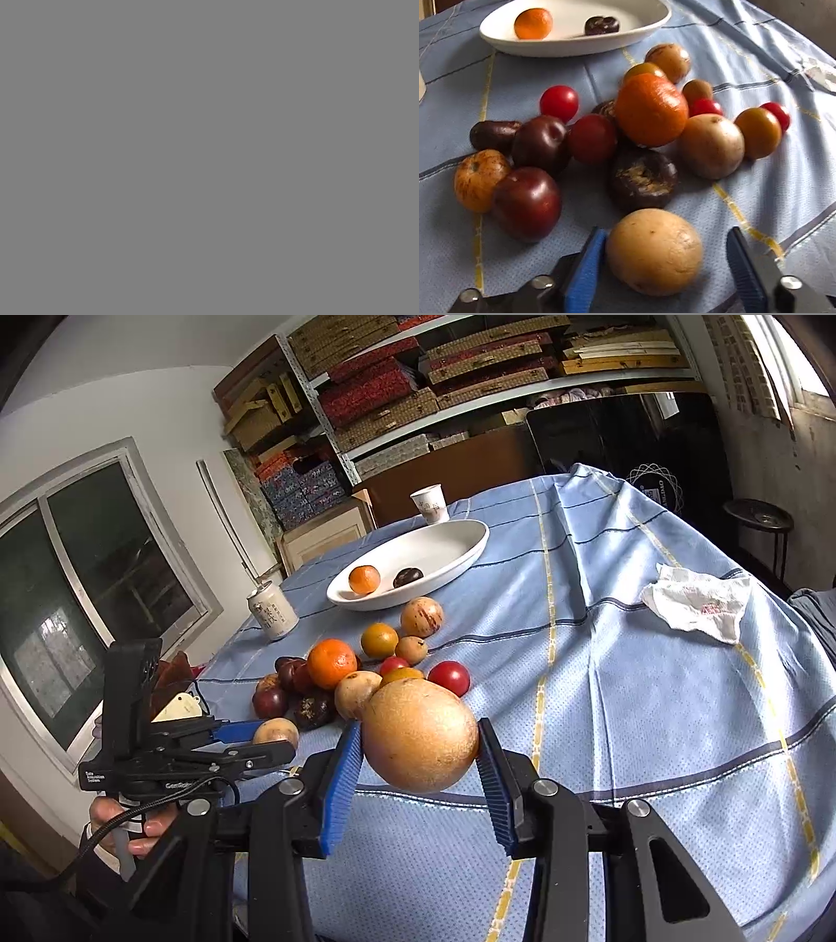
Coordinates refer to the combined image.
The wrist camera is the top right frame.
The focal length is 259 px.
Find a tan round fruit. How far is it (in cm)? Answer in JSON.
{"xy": [655, 252], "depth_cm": 10.2}
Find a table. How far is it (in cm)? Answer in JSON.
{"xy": [817, 186], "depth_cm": 17.5}
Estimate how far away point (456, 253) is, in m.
0.111
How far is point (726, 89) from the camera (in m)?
0.245
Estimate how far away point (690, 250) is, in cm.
10.8
